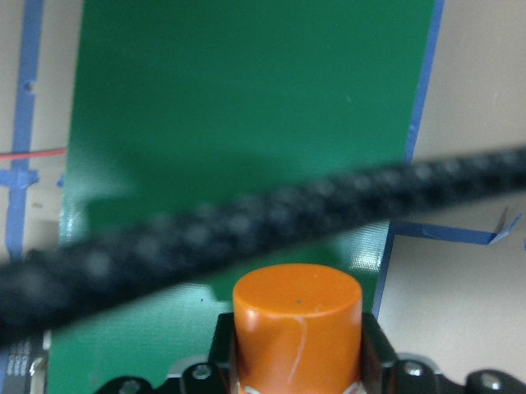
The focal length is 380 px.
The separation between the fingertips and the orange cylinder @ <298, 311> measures 4.5 cm.
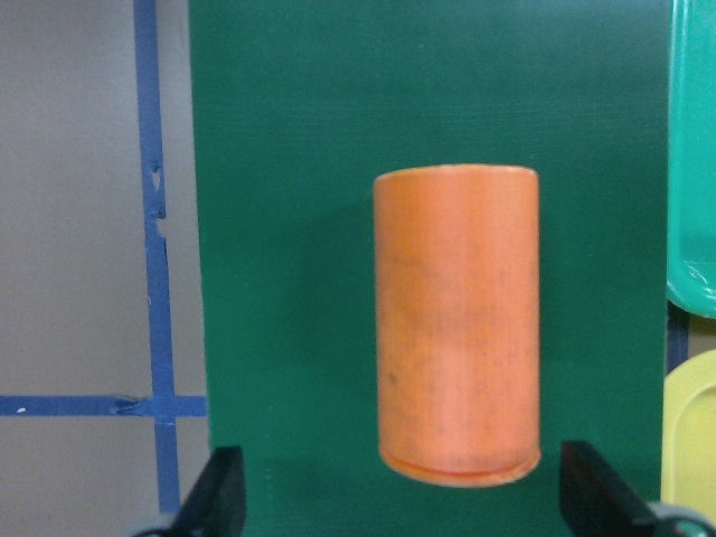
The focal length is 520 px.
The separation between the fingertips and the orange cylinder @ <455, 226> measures 7.5 cm.
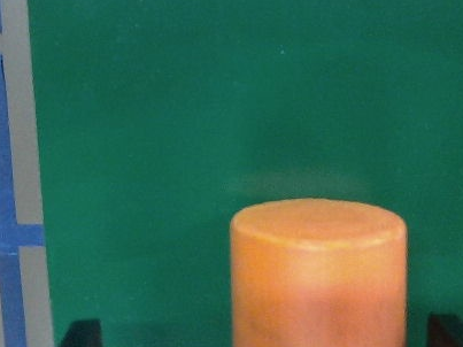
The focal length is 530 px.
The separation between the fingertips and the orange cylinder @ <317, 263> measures 4.4 cm.
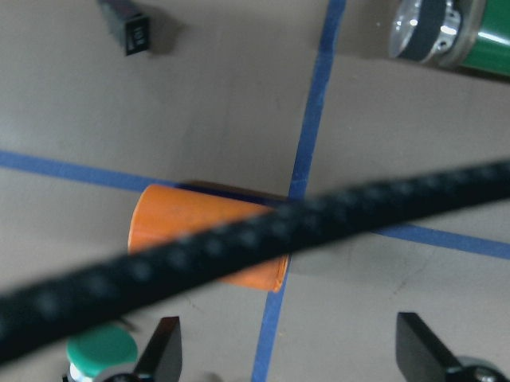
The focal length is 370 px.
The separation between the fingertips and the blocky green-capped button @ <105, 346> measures 11.4 cm.
